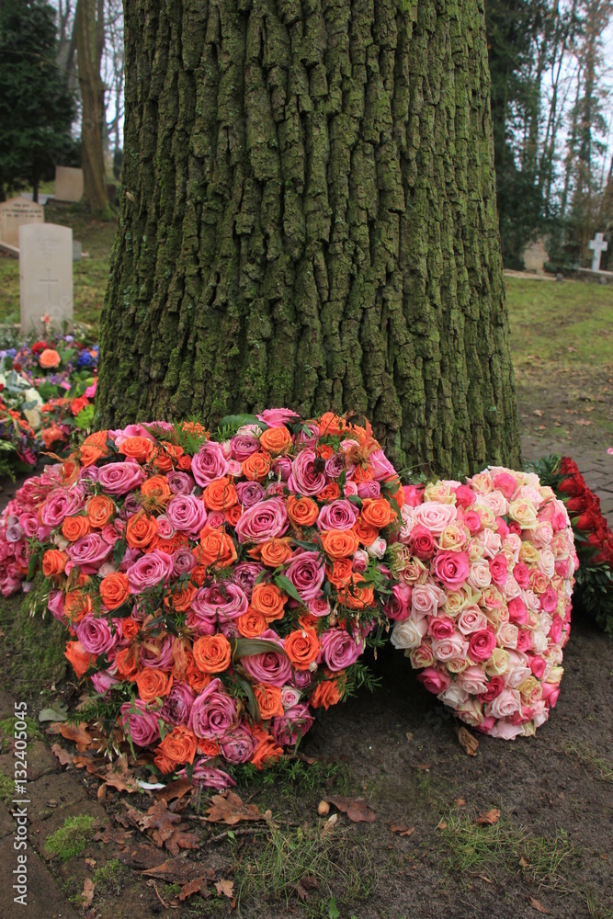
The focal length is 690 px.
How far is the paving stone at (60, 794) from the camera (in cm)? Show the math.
Edges: (28, 816), (85, 790)
Actual span ≈ 18.0 cm
Span in the image = sqrt((85 - 28)^2 + (816 - 790)^2) = 63 px
Depth = focal length * actual span / span in the image = 690 * 18.0 / 63 = 197.1 cm
